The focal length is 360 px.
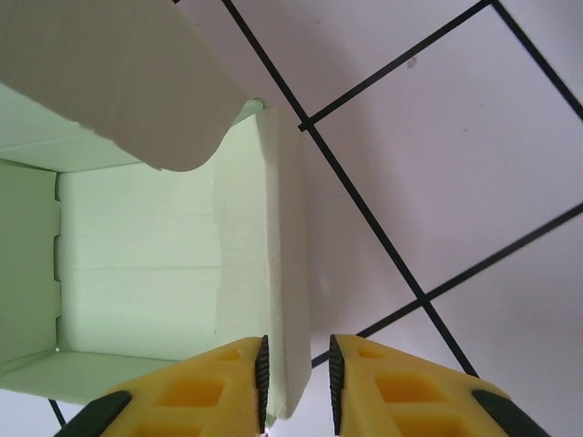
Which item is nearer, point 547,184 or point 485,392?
point 485,392

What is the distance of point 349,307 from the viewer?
170 mm

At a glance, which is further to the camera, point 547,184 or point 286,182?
point 547,184

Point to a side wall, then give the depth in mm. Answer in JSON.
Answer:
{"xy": [282, 273], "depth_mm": 121}

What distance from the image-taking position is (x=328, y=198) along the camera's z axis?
17.4 cm

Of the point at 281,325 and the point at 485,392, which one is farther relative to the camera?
the point at 281,325

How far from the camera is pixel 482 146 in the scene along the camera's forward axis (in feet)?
0.529

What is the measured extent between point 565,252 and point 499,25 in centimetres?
10.6

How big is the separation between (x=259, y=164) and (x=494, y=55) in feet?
0.404

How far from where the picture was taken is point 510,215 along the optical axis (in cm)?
15.8

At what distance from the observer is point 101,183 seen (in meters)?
0.195

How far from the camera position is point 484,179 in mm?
161

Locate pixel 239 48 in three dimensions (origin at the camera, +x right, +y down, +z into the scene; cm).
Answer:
(-2.7, -9.0, 18.5)

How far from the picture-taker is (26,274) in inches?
7.21

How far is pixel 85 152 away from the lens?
0.544ft

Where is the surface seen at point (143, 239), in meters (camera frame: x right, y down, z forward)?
(-0.078, 0.009, 0.188)

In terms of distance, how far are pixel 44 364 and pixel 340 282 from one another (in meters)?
0.157

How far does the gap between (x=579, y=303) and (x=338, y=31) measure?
0.539 ft
